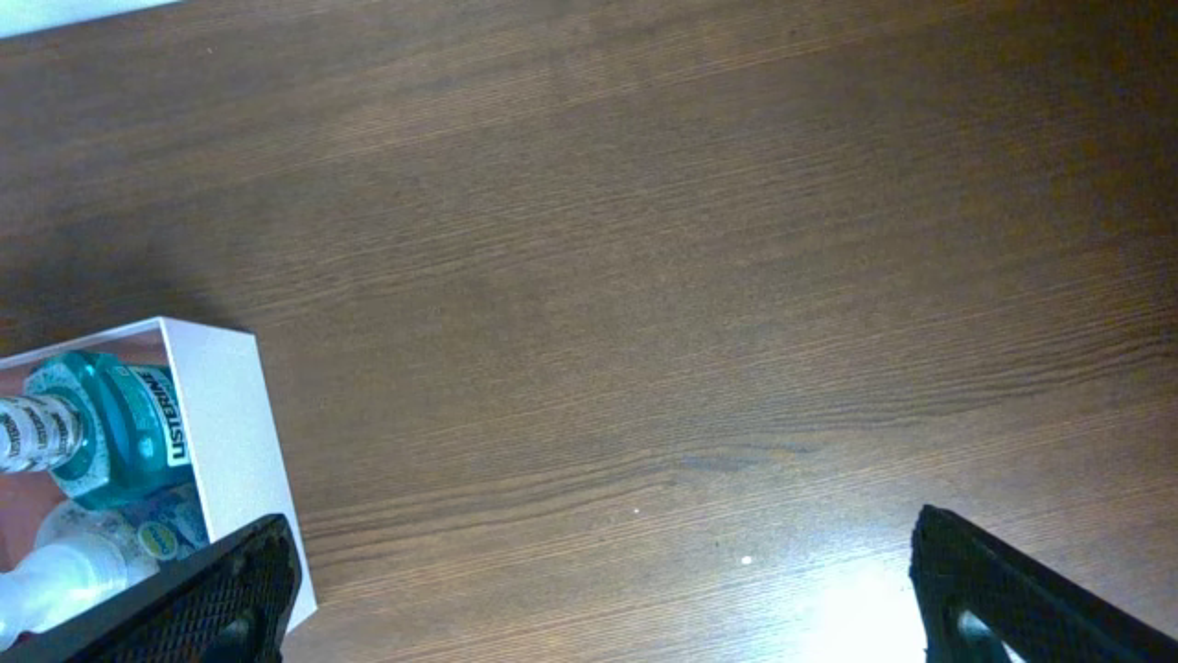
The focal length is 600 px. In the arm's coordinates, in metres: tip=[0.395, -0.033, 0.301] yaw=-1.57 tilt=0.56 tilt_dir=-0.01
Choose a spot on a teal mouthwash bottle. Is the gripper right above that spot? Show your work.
Teal mouthwash bottle: at (92, 430)
Where the gripper would land: (581, 442)
Gap right in the picture ~ -0.229 m
Gap up in the picture ~ 0.009 m
Picture right, in the arm's axes = (cos(yaw), sin(yaw)) = (cos(-1.57), sin(-1.57)) = (0.001, -1.000)
Picture up, in the arm's axes = (-sin(yaw), cos(yaw)) = (1.000, 0.001)
Move = gap right * picture right + gap up * picture up = -0.229 * (0.001, -1.000) + 0.009 * (1.000, 0.001) = (0.009, 0.229) m
Goal = tip + move = (0.395, -0.033) + (0.009, 0.229) = (0.404, 0.196) m
Distance to move = sqrt(0.009**2 + 0.229**2) = 0.229 m
Lined up (within 0.02 m)? 0.229 >= 0.02, so no
